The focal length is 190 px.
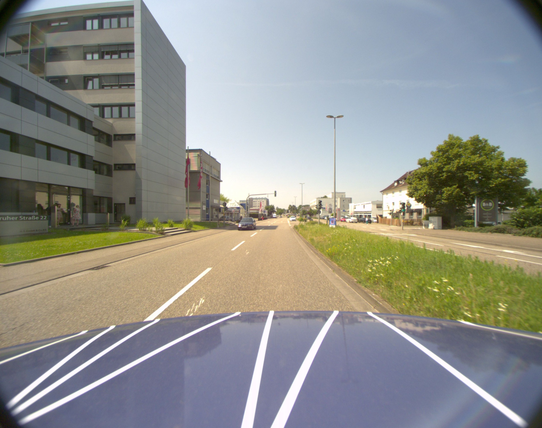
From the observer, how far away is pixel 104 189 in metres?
20.1

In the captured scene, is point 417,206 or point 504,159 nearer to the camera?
point 504,159

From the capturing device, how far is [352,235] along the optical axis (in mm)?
10840

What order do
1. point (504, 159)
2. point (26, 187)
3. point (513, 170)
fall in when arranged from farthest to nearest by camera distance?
point (504, 159) > point (513, 170) > point (26, 187)

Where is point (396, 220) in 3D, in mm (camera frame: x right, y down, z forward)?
(27343, 1036, 41789)

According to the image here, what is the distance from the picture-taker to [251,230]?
20.7m

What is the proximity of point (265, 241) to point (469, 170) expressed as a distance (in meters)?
23.0

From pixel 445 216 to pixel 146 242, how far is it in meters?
31.6

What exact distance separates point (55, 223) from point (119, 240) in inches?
285

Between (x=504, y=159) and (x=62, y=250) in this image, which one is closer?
(x=62, y=250)

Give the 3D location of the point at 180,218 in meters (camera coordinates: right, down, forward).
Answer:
(-13.36, 0.34, 27.84)

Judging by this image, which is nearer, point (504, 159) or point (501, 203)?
point (504, 159)

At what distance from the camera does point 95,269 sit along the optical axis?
20.1 feet

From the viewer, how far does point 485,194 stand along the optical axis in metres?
18.5

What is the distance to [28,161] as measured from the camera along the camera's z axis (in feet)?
43.8

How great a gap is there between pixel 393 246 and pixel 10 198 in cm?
2291

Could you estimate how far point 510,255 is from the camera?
8.65 m

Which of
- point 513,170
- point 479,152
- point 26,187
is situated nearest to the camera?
point 26,187

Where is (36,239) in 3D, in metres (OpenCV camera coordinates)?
(-12.07, 1.20, 9.74)

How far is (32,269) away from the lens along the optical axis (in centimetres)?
586

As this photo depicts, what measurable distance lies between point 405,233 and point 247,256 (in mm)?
17782

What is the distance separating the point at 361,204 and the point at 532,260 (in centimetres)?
7269

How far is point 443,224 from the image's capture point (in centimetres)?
2380
